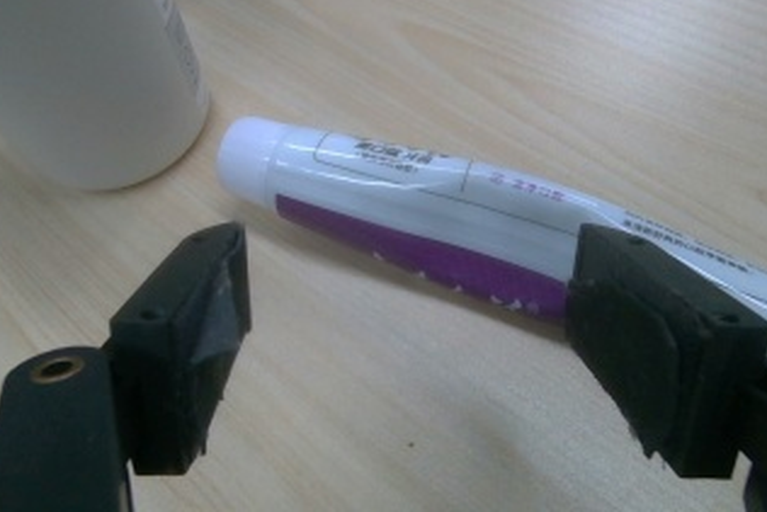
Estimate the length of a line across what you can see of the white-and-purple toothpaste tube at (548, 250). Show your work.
Actual size ≈ 3.6 cm
Endpoints: (528, 311), (569, 189)
Apparent size = sqrt((569 - 528)^2 + (311 - 189)^2) = 129 px
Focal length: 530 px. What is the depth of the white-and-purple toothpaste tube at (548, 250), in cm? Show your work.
Distance from the camera = focal length * actual size / apparent size = 530 * 3.6 / 129 = 14.8 cm
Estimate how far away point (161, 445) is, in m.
0.07
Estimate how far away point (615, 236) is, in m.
0.09
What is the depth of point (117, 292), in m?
0.17
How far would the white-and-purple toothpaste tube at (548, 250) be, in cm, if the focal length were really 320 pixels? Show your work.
Distance from the camera = focal length * actual size / apparent size = 320 * 3.6 / 129 = 8.9 cm
